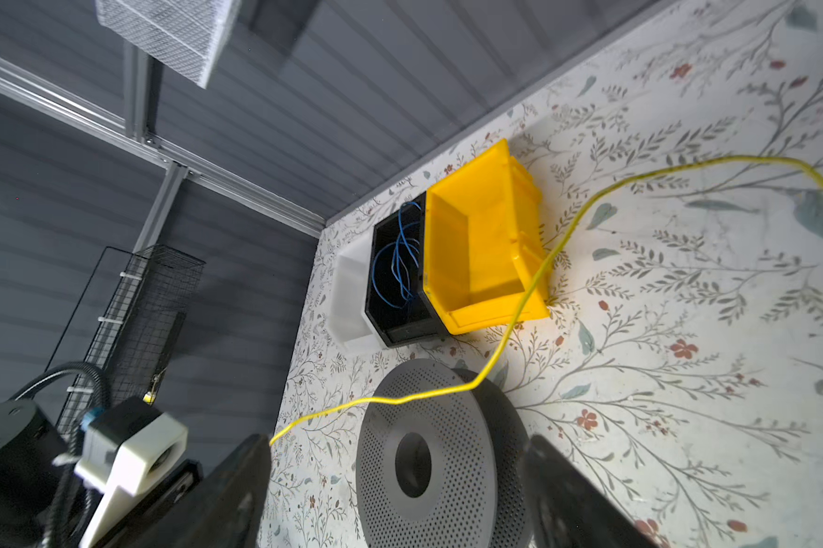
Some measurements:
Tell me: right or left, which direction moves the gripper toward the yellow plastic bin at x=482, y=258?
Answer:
Right.
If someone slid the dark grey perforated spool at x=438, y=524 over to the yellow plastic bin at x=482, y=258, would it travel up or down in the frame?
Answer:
Up.
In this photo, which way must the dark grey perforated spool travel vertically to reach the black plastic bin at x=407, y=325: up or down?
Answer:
Up.
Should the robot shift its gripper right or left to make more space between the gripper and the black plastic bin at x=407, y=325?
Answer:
Left.
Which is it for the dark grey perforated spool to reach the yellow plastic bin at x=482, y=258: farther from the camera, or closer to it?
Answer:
Farther.
